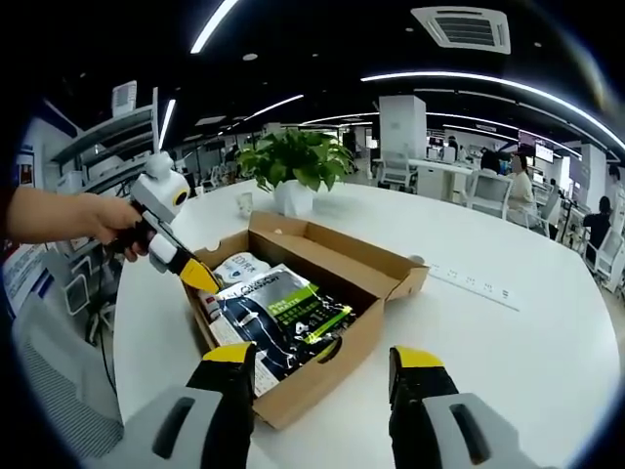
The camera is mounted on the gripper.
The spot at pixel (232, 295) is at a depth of 9.4 inches.
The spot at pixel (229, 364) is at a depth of 3.1 inches.
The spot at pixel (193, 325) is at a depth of 10.9 inches.
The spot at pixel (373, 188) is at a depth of 41.1 inches.
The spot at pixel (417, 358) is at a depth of 3.1 inches.
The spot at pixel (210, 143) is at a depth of 205.2 inches.
